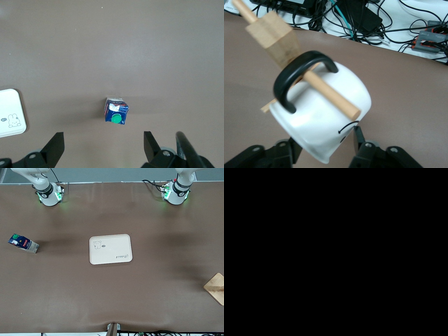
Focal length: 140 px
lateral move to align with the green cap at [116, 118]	2.6 centimetres right
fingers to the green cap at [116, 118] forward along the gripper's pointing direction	27.6 centimetres
